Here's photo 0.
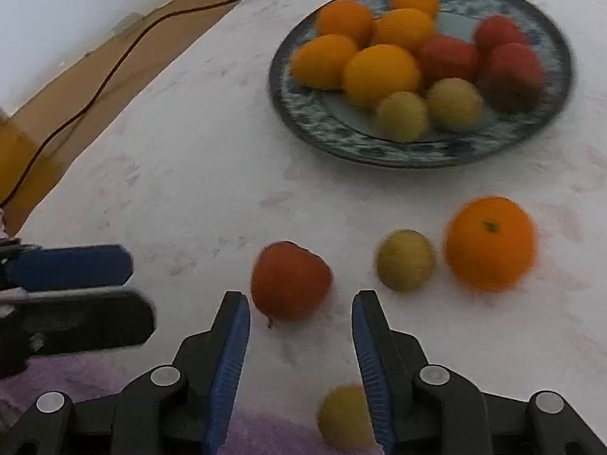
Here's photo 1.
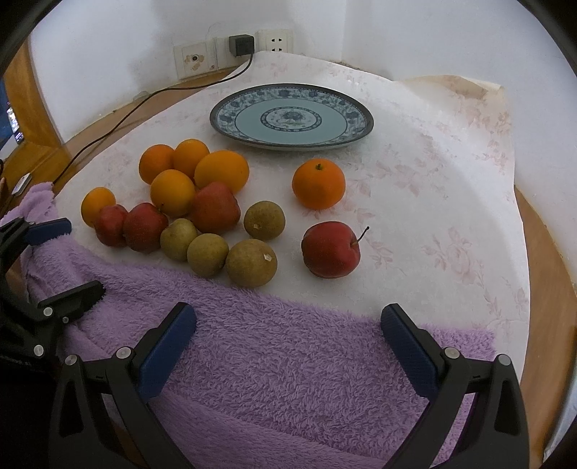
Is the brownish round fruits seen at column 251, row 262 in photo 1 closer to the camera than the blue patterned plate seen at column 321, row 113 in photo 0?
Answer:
yep
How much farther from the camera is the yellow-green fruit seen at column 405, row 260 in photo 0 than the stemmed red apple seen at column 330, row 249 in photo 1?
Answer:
2.7 centimetres
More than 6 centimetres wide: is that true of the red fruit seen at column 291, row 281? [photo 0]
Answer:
nope
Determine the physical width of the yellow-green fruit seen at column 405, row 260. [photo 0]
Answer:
about 2.2 centimetres
